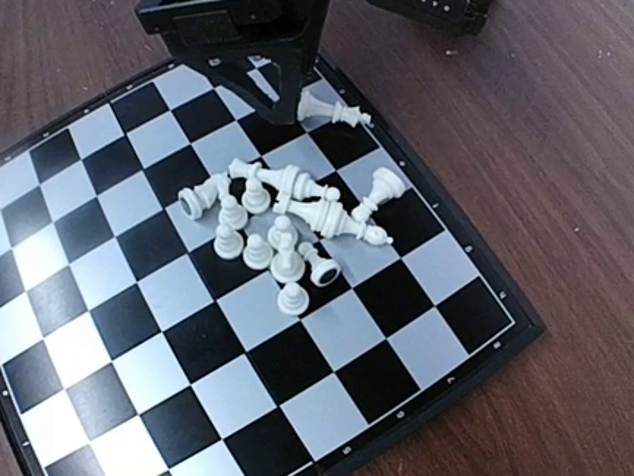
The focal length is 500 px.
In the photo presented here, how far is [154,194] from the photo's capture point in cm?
27.6

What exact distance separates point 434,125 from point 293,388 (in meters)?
0.193

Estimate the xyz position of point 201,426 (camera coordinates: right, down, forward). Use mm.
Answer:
(-57, 92, 227)

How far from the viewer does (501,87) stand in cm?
33.6

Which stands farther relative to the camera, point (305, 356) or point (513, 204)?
point (513, 204)

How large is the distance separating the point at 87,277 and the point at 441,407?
0.201m

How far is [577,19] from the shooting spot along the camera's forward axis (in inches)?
14.75

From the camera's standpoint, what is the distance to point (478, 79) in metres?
0.337

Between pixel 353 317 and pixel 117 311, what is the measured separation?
12.5 centimetres

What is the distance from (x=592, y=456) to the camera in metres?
0.236

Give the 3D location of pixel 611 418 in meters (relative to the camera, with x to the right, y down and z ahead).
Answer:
(0.174, 0.105, 0.245)

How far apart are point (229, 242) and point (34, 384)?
134 millimetres

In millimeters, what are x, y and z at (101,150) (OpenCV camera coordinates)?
(-134, -56, 288)

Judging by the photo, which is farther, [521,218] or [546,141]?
[546,141]

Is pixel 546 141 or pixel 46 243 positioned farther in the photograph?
pixel 546 141

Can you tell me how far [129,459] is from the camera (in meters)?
0.219

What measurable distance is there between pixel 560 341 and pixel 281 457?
170 millimetres

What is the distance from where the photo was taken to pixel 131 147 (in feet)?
0.950

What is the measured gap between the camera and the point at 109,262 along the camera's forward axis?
0.259 meters

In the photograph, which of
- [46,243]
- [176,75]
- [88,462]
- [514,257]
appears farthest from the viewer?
[176,75]

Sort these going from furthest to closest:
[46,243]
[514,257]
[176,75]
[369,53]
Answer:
[369,53] → [176,75] → [514,257] → [46,243]

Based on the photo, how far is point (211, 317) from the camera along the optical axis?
0.249 metres

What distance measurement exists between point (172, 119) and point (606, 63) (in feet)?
1.143
